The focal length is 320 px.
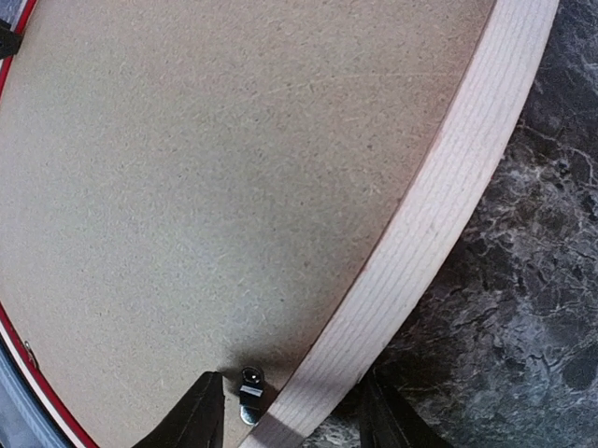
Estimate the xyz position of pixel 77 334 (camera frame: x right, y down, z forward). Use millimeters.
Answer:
(-116, 60, 141)

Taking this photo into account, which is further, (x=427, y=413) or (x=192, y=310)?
(x=192, y=310)

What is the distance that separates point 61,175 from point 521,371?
8.57 inches

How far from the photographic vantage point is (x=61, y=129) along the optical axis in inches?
5.44

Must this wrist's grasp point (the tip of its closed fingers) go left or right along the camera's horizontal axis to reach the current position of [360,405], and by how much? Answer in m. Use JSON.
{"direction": "right", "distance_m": 0.023}

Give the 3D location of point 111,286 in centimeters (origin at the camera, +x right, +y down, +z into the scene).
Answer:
(-8.0, 2.7, 12.6)

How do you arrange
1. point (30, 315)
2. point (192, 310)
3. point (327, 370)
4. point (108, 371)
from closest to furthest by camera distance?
point (327, 370) < point (192, 310) < point (108, 371) < point (30, 315)

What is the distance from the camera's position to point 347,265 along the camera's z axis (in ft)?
0.298

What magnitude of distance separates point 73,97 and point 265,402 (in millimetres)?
172

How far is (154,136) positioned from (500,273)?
0.129m

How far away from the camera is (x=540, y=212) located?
74 millimetres

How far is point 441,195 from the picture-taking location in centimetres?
7.1

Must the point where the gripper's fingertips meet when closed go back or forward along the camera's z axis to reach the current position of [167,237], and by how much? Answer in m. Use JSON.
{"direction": "forward", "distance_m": 0.019}

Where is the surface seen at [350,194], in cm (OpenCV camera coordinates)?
(1.7, -0.9, 9.0)

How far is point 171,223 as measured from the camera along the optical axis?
112 millimetres

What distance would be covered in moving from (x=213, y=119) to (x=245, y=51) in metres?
0.027

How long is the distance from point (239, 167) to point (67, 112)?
0.116 meters

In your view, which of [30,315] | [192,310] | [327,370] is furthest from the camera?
[30,315]

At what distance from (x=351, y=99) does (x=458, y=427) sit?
11.4 cm

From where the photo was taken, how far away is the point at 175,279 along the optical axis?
112 mm

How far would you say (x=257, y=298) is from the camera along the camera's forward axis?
3.98 inches

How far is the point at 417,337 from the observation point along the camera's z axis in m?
0.090

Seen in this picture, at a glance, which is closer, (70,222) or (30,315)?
(70,222)

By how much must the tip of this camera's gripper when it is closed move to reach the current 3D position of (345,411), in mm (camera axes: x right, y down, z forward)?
(19, 14, 5)

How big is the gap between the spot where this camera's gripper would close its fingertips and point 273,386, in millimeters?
10

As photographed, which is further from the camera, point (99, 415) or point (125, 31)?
point (99, 415)

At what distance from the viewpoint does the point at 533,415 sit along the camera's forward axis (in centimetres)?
7.4
